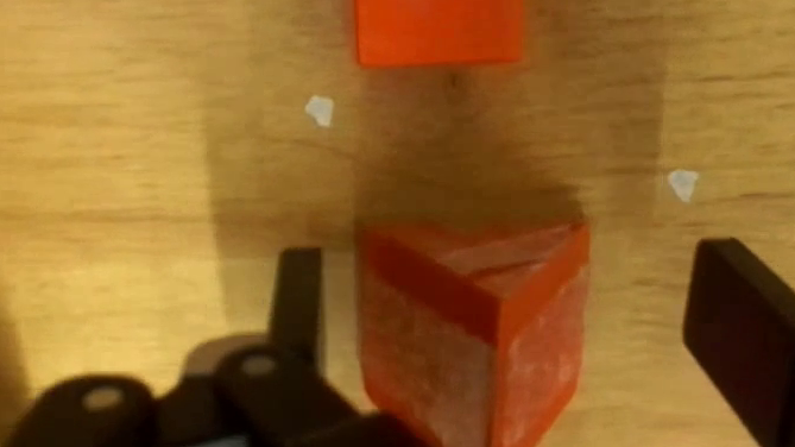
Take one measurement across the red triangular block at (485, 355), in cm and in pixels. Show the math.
True size ≈ 4.4 cm
Opposite edges: (357, 357), (581, 355)
Size in pixels = sqrt((581 - 357)^2 + (357 - 355)^2) = 224 px
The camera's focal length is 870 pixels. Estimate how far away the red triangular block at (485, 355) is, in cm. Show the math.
Depth = focal length * true size / size in pixels = 870 * 4.4 / 224 = 17.1 cm
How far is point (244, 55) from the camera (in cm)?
17.0
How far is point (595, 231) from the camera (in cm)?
18.0
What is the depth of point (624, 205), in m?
0.178
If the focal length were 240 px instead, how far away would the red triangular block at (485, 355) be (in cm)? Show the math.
Depth = focal length * true size / size in pixels = 240 * 4.4 / 224 = 4.7 cm
